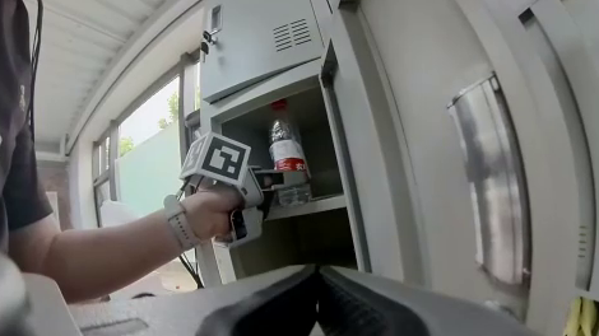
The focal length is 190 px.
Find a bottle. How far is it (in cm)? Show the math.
Position in the image: (286, 141)
Edges: (272, 155), (302, 150)
Span in pixels = sqrt((302 - 272)^2 + (155 - 150)^2) = 30 px
Actual span ≈ 5.9 cm
Distance = focal length * actual span / span in pixels = 190 * 5.9 / 30 = 37.4 cm
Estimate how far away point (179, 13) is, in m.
1.062
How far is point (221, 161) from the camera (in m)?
0.246
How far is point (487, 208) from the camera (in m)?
0.069
